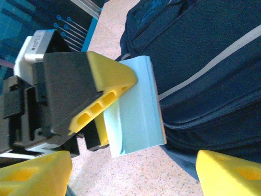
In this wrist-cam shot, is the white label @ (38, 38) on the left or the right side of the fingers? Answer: Left
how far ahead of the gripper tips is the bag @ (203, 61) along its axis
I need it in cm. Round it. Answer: 12 centimeters
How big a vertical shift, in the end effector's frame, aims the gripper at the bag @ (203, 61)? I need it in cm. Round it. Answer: 3 centimeters up
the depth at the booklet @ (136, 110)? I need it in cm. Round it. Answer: 12 centimeters
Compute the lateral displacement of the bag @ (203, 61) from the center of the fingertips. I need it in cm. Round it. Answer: 8 centimeters right
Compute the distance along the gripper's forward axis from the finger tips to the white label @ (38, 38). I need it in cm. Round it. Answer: 11 centimeters
